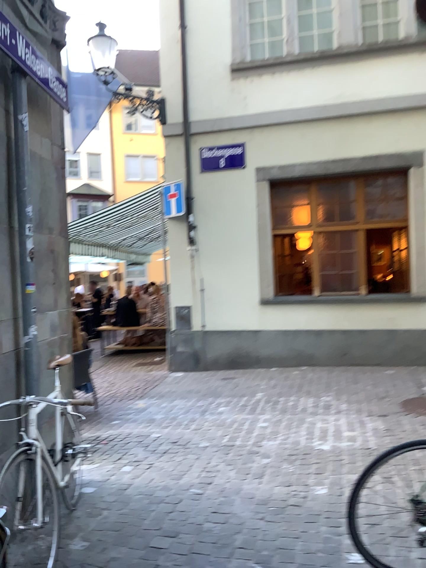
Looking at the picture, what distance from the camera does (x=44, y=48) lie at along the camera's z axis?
10.7 feet

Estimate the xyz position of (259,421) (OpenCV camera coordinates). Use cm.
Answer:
(48, 144, 472)

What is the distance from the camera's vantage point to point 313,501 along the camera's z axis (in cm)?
290

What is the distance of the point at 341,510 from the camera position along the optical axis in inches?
110

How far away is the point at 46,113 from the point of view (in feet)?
10.5

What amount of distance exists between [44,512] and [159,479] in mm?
1348

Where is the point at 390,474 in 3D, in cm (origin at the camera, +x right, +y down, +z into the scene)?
(121, 133, 319)

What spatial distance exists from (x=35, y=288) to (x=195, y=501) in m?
1.70

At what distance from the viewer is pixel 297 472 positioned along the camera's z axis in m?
3.36

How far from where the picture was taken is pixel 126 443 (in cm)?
424

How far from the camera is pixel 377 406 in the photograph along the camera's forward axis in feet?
16.3

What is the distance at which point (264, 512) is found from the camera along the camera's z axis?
2.80 m

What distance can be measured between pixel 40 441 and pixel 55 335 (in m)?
1.05

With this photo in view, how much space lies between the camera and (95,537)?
8.49 feet

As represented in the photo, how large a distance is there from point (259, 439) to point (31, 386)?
216cm

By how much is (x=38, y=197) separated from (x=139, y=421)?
282cm

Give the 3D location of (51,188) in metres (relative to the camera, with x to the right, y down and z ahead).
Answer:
(-1.11, -0.62, 3.27)
